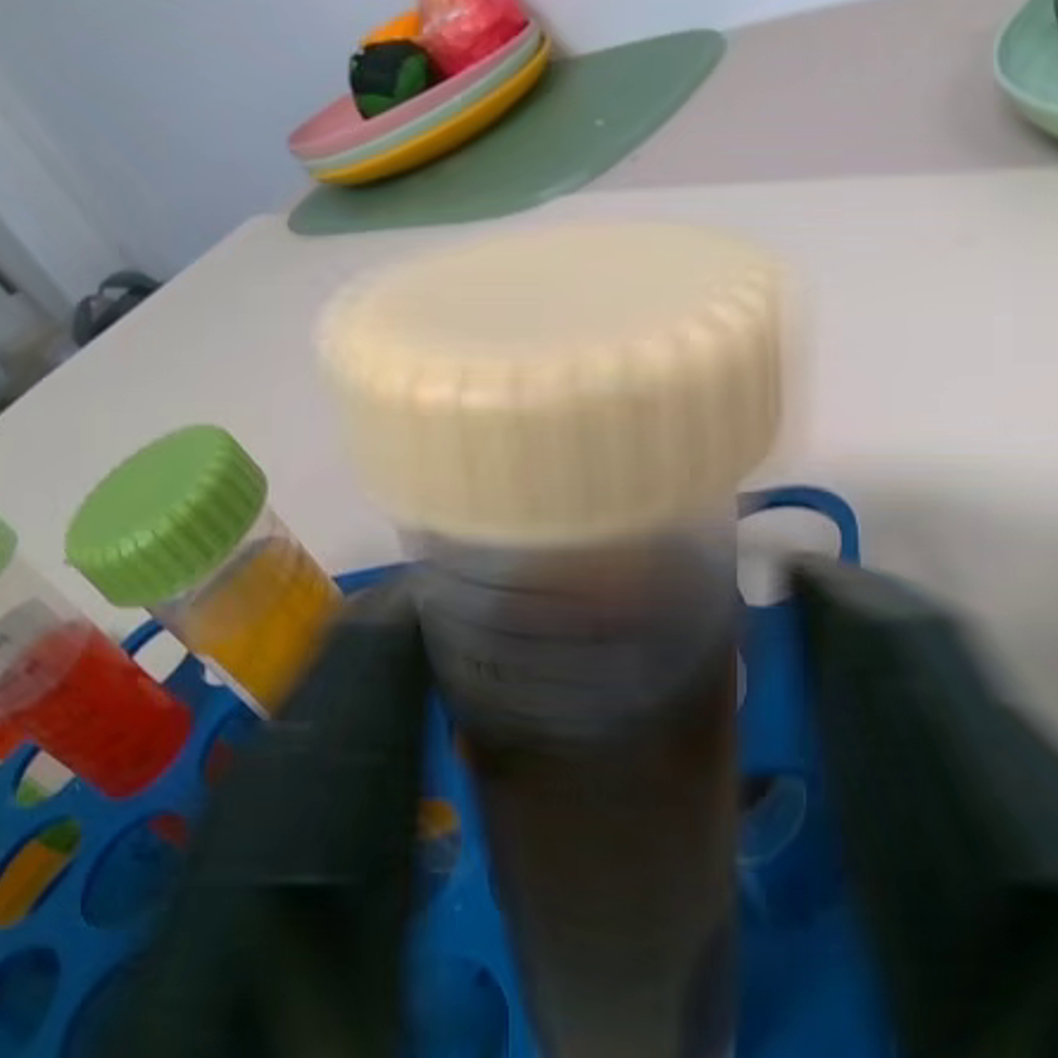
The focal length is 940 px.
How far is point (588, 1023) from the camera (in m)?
0.102
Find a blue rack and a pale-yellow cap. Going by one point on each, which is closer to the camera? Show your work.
Blue rack: at (96, 904), depth ≈ 20.4 cm
Pale-yellow cap: at (545, 386), depth ≈ 6.1 cm
Depths: 6.1 < 20.4
Closer to the camera: pale-yellow cap
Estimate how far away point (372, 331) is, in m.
0.071
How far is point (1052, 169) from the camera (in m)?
0.315
